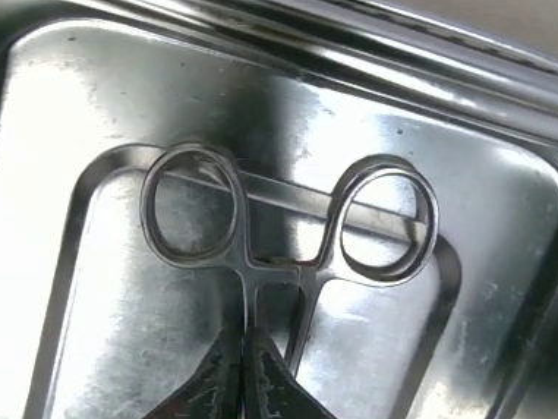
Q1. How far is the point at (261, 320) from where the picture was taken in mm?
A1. 157

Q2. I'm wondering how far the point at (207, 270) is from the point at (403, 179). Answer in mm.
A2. 51

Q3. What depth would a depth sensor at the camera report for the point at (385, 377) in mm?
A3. 165

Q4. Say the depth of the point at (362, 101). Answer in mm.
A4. 144

